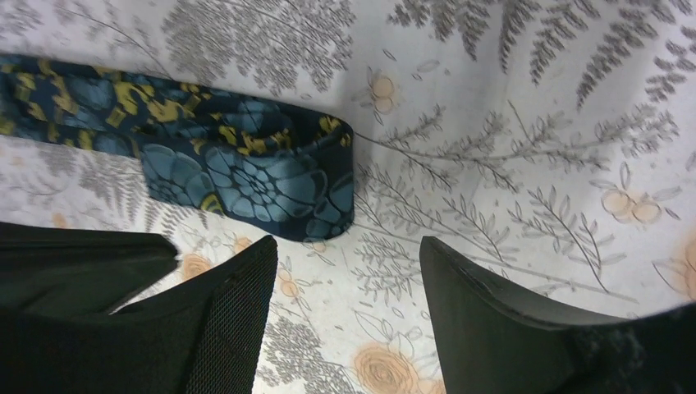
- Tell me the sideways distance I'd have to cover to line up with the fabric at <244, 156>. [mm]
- 43 mm to the left, roughly.
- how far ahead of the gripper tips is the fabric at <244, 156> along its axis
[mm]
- The fabric at <244, 156> is 25 mm ahead.
